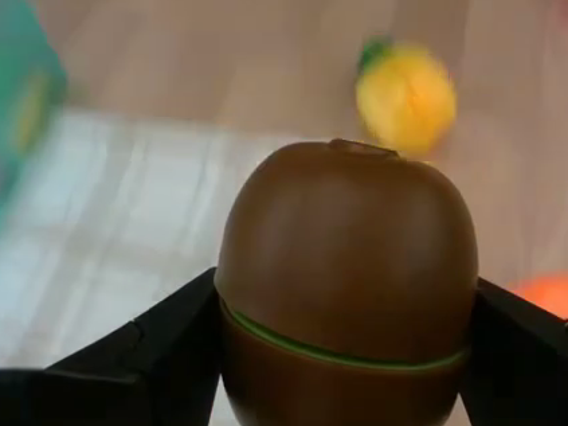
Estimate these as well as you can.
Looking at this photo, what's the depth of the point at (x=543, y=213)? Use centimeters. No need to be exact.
~22 centimeters
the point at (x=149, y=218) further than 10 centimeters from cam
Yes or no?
Yes
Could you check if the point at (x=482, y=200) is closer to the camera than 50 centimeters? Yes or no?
Yes
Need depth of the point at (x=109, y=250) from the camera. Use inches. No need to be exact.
~9 inches
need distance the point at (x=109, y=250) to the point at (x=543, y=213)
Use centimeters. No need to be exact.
~23 centimeters
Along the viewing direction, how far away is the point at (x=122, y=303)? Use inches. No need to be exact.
~9 inches
